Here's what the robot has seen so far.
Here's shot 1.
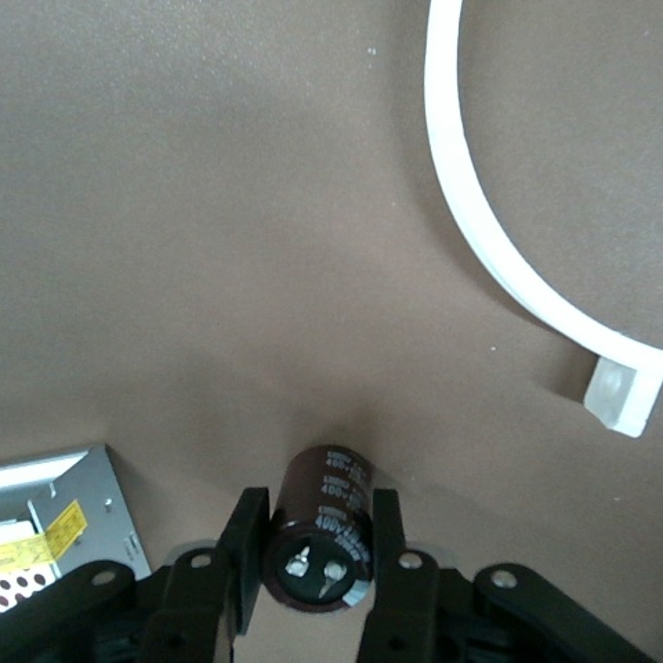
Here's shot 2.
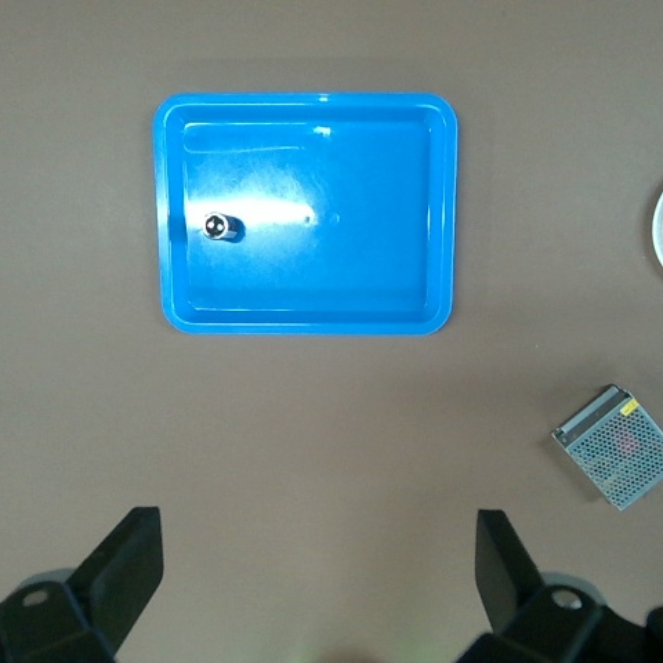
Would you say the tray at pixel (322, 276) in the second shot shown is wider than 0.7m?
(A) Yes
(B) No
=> (B) No
